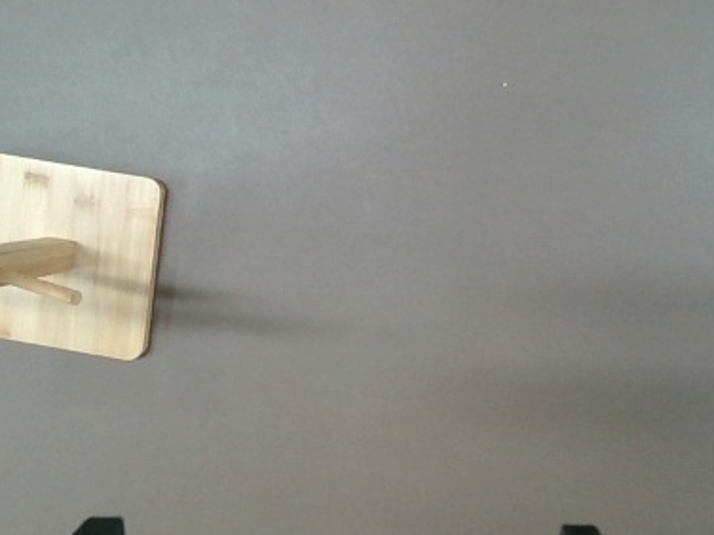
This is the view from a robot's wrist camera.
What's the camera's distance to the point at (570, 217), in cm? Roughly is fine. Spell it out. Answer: Sixty-one centimetres
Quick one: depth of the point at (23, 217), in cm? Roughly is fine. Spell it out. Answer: Sixty-four centimetres
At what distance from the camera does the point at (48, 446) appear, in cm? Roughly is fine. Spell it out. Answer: Sixty-seven centimetres
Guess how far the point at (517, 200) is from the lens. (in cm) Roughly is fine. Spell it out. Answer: Sixty-one centimetres
